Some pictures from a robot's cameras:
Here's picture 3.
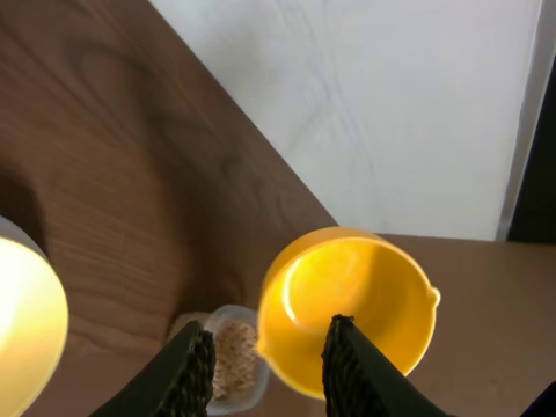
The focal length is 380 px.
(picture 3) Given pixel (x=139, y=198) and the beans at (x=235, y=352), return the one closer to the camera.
Pixel (x=139, y=198)
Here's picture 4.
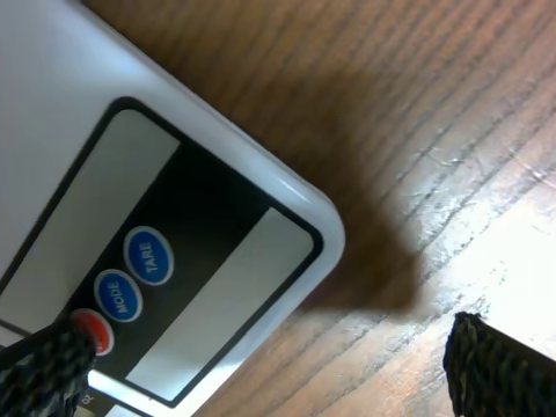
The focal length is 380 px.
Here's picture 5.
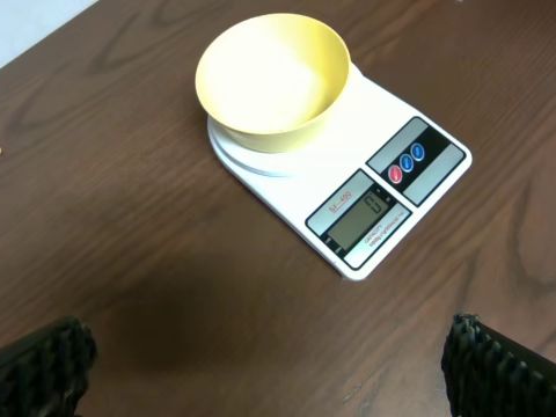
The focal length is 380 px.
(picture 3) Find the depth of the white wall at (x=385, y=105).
~19.6 in
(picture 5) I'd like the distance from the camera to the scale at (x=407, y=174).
~12.1 in
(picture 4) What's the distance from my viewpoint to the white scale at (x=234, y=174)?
~3.1 in
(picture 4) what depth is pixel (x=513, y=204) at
~3.9 in
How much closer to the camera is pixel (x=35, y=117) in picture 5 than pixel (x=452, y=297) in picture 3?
17.0 in
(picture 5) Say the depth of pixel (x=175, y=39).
~17.0 in
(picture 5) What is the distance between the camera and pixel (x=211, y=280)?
~11.9 in
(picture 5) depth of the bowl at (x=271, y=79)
~12.7 in
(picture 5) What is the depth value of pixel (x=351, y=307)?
~11.1 in
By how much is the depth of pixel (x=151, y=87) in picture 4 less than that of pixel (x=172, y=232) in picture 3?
14.5 in
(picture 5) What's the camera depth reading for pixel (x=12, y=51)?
~17.4 in
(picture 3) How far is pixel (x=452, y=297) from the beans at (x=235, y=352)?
~22.4 in
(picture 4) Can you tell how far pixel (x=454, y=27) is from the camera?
~3.4 in
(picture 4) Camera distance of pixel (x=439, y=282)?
~4.2 in
